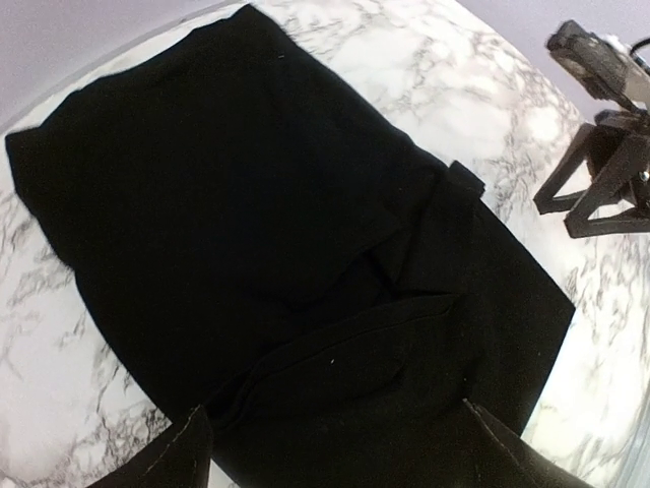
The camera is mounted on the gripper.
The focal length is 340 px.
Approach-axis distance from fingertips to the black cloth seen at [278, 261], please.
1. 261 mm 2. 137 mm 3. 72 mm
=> 2
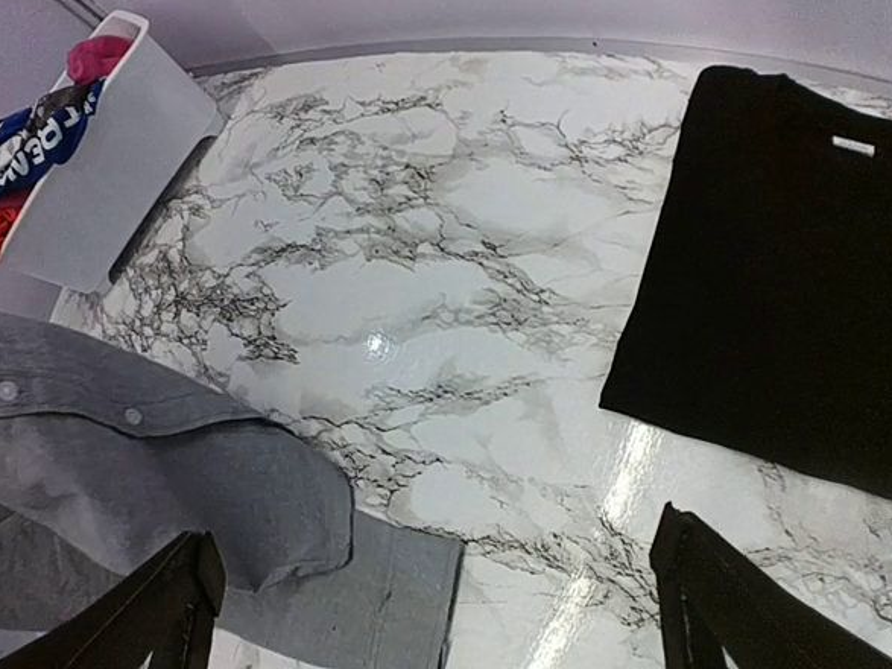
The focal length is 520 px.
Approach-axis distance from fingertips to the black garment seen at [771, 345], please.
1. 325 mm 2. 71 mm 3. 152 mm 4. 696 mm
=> 3
